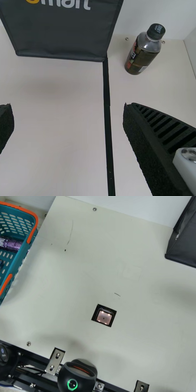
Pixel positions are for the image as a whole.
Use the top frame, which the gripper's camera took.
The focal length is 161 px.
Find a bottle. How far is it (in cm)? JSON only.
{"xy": [143, 50], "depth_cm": 43.1}
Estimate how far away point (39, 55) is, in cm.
52.6
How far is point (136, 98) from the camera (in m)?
0.491
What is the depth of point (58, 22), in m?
0.416
